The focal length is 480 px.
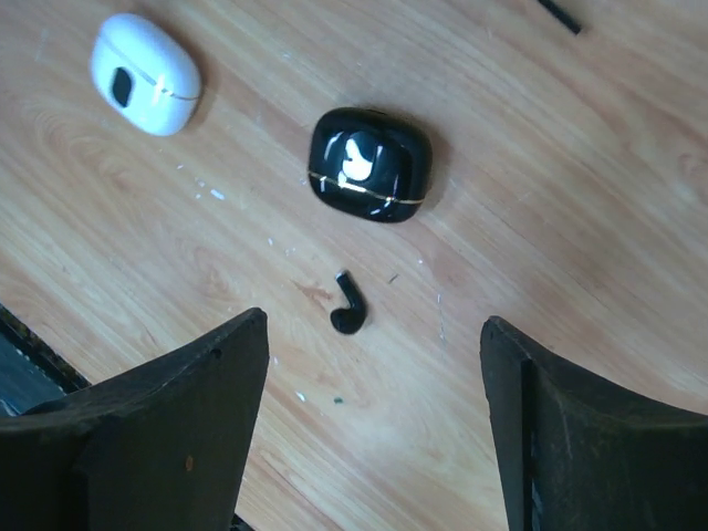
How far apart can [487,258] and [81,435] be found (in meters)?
0.17

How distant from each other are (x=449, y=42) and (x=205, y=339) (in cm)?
14.5

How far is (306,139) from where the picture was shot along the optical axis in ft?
0.74

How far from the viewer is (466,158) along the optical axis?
0.20 m

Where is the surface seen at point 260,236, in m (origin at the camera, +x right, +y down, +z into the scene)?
(-0.049, -0.016, 0.258)

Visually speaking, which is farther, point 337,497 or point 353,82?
point 337,497

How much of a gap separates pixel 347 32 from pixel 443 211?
8.6 centimetres

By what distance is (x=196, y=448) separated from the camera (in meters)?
0.10

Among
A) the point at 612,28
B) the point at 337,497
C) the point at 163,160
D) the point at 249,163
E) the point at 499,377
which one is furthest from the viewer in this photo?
the point at 337,497

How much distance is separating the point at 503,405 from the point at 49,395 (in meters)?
0.42

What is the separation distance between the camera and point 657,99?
0.527 ft

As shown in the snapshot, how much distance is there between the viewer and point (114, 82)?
0.761 feet

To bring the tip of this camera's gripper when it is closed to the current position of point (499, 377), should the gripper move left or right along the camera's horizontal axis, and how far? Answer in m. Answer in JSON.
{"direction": "right", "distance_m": 0.031}

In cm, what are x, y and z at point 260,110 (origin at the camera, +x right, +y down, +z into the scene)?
(-4.4, -7.5, 23.1)

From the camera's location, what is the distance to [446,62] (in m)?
0.19

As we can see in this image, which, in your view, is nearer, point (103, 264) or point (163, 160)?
point (163, 160)

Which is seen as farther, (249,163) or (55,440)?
(249,163)

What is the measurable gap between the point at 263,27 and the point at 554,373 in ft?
0.65

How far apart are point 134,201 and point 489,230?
0.679 ft

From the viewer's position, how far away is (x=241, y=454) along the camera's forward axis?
0.410 feet

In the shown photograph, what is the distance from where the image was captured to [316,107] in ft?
0.72

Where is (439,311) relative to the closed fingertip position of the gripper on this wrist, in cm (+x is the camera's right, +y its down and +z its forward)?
(3.5, 0.5, 7.9)

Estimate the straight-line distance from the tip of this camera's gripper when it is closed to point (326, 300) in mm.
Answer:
107

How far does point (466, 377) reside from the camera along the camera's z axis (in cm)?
23.4

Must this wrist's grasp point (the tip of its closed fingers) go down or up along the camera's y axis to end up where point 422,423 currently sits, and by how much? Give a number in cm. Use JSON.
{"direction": "down", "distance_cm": 6.9}

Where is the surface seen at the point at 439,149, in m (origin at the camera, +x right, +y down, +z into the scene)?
(0.037, -0.049, 0.201)

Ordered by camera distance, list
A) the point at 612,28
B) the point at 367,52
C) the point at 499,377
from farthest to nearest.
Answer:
the point at 367,52, the point at 612,28, the point at 499,377
